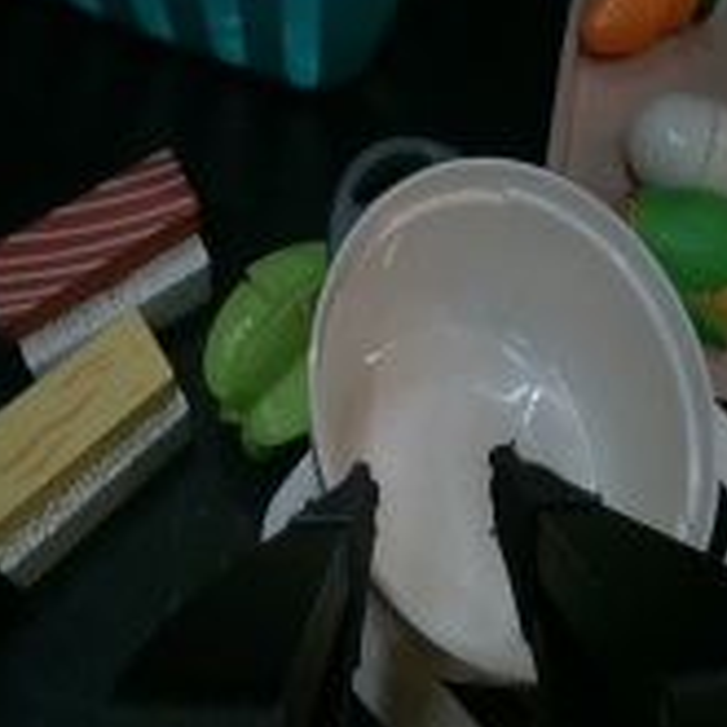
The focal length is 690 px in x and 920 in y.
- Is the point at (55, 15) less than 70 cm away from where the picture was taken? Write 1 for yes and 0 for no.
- 1
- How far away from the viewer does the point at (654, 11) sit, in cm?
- 35.5 cm.
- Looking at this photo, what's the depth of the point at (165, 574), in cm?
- 24.1 cm.
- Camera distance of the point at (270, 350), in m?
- 0.232 m.
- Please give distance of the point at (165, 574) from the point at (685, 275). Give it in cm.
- 22.5 cm.
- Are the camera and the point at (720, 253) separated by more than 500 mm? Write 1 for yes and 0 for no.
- 0
